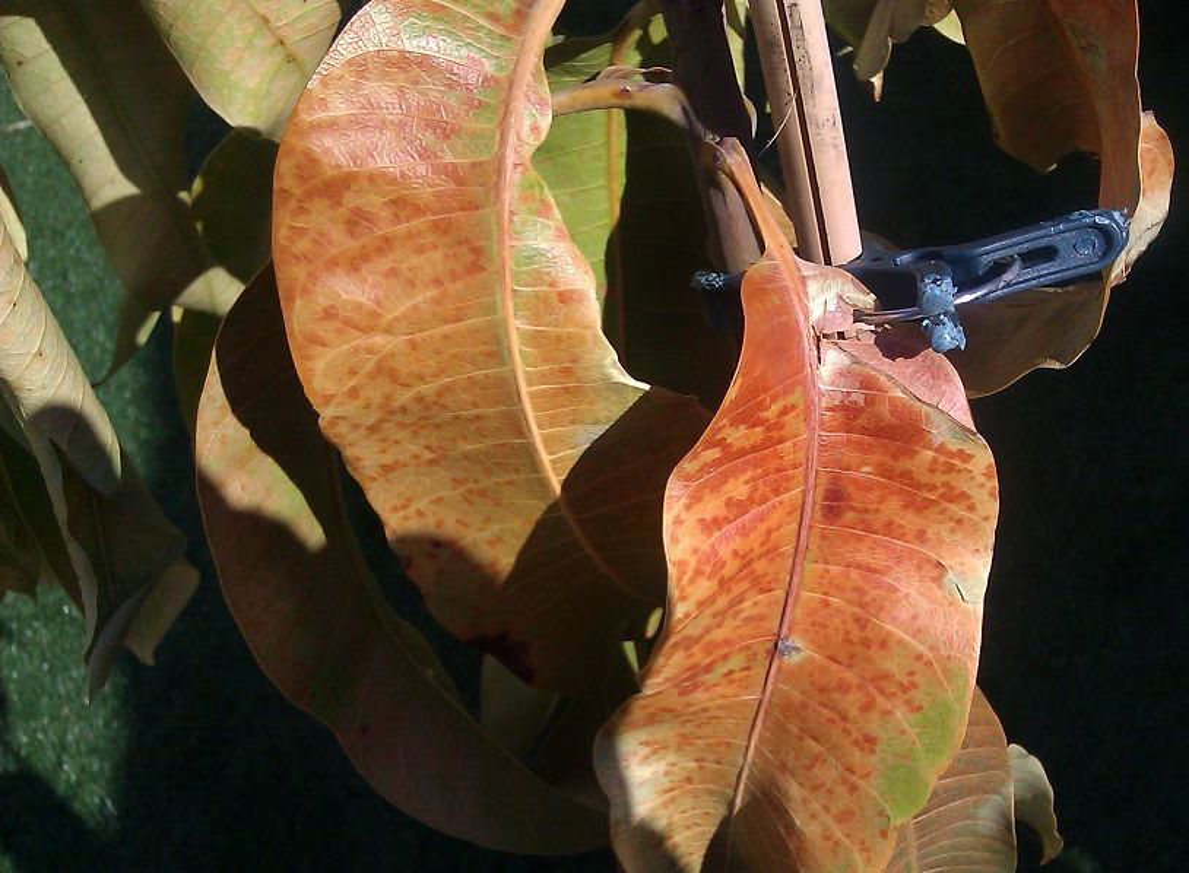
The distance between the lens and the blue clip at (986, 270) is 34 centimetres.
The width of the blue clip at (986, 270) is 1 centimetre.
